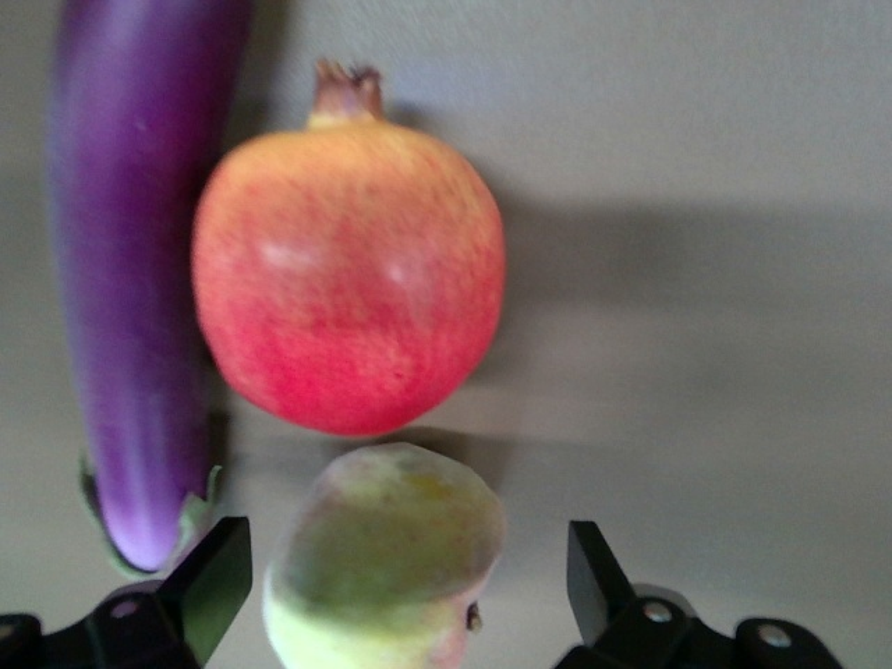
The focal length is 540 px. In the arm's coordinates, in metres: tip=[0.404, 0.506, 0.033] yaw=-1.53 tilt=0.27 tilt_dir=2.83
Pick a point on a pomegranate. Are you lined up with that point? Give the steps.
Pomegranate: pixel (349, 250)
Going straight down, the gripper lands at: (414, 532)
Gap right in the image: about -0.004 m
Gap up in the image: about 0.093 m
Image right, in the arm's axes = (cos(yaw), sin(yaw)) = (cos(-1.53), sin(-1.53)) = (0.041, -0.999)
Image up, in the arm's axes = (-sin(yaw), cos(yaw)) = (0.999, 0.041)
Move = gap right * image right + gap up * image up = -0.004 * (0.041, -0.999) + 0.093 * (0.999, 0.041) = (0.093, 0.008) m
New position = tip + move = (0.404, 0.506) + (0.093, 0.008) = (0.497, 0.514) m
Distance to move = sqrt(0.093^2 + 0.008^2) = 0.093 m
Lined up (within 0.02 m)? 0.093 >= 0.02, so no
